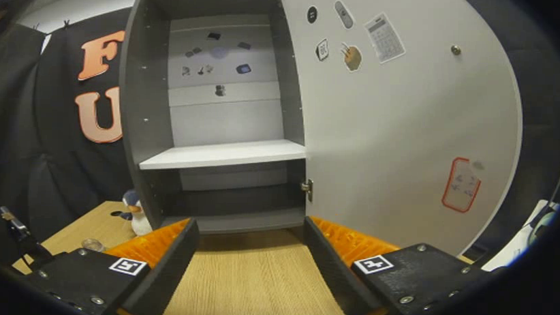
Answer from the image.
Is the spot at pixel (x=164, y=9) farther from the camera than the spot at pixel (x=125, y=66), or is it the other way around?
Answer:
The spot at pixel (x=164, y=9).
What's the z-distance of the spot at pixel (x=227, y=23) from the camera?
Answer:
26.4 cm.
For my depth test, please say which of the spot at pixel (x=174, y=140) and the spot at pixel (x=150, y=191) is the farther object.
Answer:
The spot at pixel (x=174, y=140).
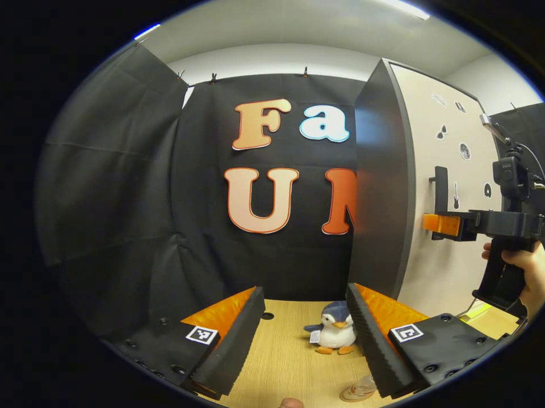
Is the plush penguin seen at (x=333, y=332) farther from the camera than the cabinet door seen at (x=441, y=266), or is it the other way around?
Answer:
The plush penguin.
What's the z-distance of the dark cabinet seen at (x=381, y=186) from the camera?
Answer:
37.8 cm.
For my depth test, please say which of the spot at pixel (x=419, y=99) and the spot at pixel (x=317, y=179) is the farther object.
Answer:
The spot at pixel (x=317, y=179).
